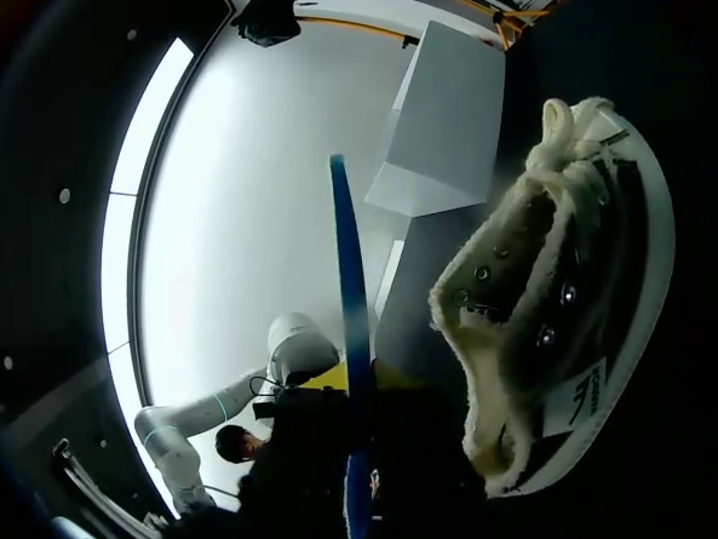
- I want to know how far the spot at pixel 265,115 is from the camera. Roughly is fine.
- 1.42 metres
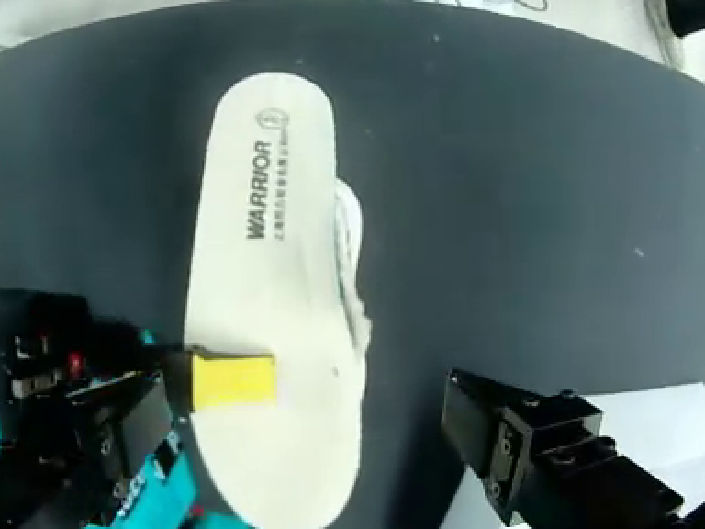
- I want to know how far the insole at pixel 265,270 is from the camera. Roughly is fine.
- 0.18 metres
